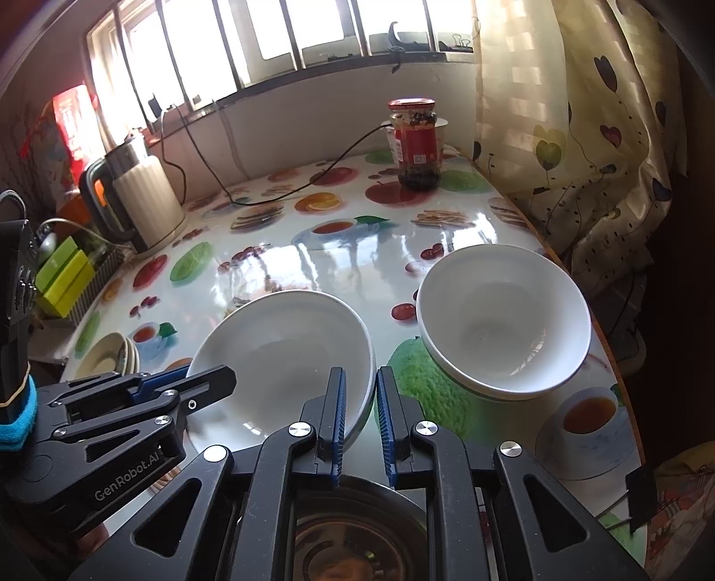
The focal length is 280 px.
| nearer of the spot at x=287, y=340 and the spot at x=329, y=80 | the spot at x=287, y=340 |
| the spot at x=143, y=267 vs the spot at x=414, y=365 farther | the spot at x=143, y=267 |
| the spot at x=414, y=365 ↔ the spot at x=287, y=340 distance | 0.09 m |
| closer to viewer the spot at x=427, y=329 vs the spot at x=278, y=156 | the spot at x=427, y=329 |
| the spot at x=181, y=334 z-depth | 0.26 m |
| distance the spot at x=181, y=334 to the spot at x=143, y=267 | 0.28 m |
